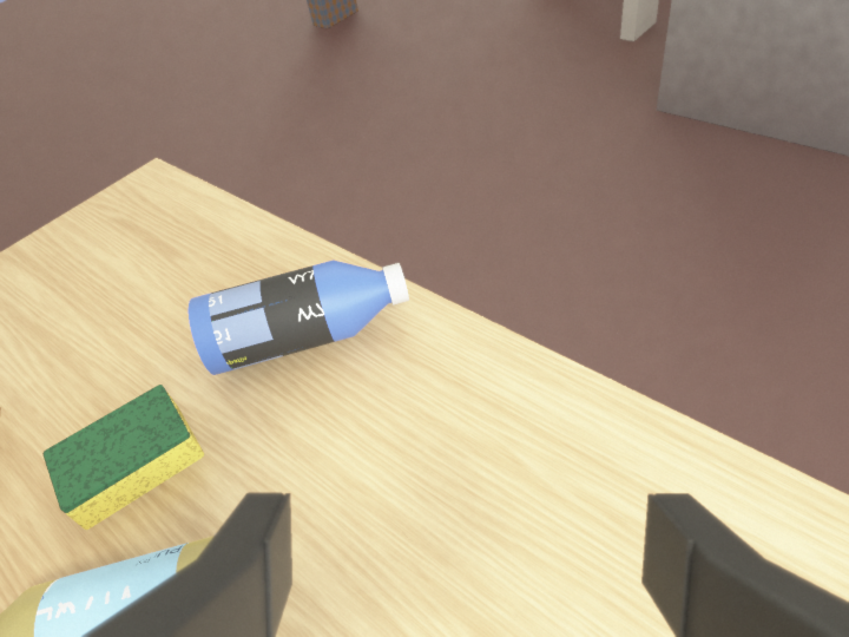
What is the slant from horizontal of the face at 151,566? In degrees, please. 21°
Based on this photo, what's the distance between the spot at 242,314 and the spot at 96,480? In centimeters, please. 14 cm
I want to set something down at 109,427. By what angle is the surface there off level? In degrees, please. 0°
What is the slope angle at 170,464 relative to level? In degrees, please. 90°
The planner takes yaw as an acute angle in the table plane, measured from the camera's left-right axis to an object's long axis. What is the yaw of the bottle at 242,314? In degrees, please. 14°
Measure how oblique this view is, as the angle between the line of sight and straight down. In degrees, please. 44°
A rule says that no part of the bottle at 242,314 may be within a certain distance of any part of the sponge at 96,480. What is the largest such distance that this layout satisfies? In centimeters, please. 3 cm
